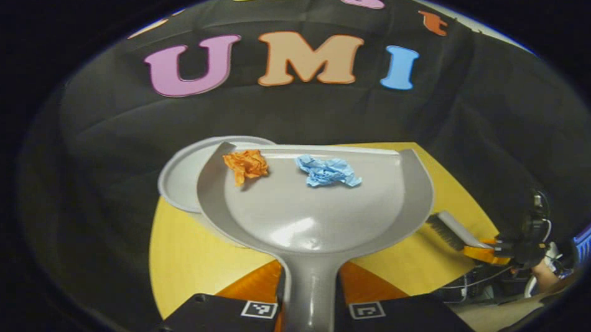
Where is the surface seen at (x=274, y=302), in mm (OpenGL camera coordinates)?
(-13, -76, -76)

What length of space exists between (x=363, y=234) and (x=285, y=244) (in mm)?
64

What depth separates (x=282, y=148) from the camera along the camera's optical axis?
0.658 ft

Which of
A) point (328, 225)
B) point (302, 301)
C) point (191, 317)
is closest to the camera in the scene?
point (191, 317)

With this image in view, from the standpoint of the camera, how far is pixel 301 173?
0.19m

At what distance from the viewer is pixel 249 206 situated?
167 millimetres

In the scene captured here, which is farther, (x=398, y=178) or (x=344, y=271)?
(x=398, y=178)

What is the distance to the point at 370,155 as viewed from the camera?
0.19m

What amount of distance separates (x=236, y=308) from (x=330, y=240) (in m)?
0.10

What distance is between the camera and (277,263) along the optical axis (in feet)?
0.40

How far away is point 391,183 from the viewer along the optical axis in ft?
0.56

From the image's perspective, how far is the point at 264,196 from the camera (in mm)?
174

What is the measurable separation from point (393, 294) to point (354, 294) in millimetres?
22

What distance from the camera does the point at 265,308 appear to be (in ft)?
0.20

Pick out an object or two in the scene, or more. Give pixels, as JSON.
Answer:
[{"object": "dustpan", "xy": [315, 207]}, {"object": "orange scrap", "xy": [246, 165]}, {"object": "garbage bin", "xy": [184, 176]}]

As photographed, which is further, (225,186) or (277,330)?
(225,186)

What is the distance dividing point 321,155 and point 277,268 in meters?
0.13

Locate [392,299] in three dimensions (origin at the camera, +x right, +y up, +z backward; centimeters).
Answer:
(4.2, -6.7, -6.0)
